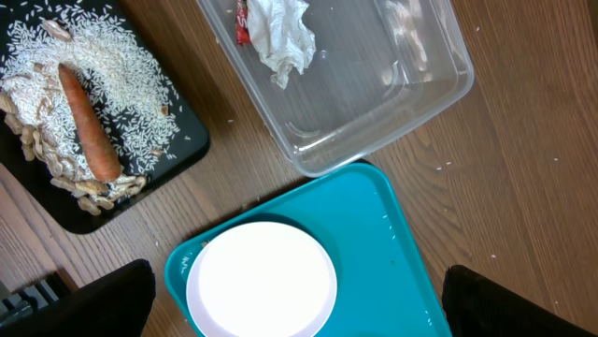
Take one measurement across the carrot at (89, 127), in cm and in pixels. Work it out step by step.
Physical size ≈ 12.7 cm
Opposite edges: (65, 66), (111, 180)
Size in the image = √((111 − 65)² + (180 − 66)²) = 123 px
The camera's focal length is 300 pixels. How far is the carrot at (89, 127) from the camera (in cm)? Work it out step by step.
Depth = focal length × physical size ÷ size in the image = 300 × 12.7 ÷ 123 = 31.0 cm
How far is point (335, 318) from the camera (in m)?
0.421
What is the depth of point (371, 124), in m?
0.369
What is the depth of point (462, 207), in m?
0.417
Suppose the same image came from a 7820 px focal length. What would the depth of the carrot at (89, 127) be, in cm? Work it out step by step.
Depth = focal length × physical size ÷ size in the image = 7820 × 12.7 ÷ 123 = 807.4 cm
